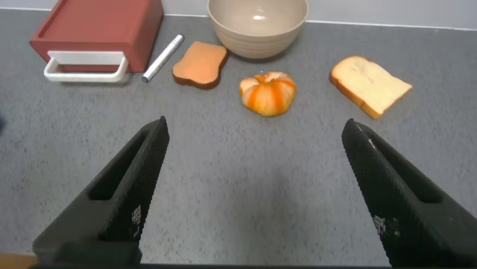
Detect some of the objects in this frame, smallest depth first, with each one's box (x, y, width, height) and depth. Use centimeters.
orange pumpkin bread: [240, 72, 56, 45], 42.1 cm
bread slice: [330, 56, 82, 64], 46.8 cm
red box: [30, 0, 133, 72], 47.5 cm
bread slice: [173, 42, 55, 48], 48.6 cm
white marker: [142, 34, 41, 49], 52.8 cm
beige bowl: [208, 0, 101, 59], 55.4 cm

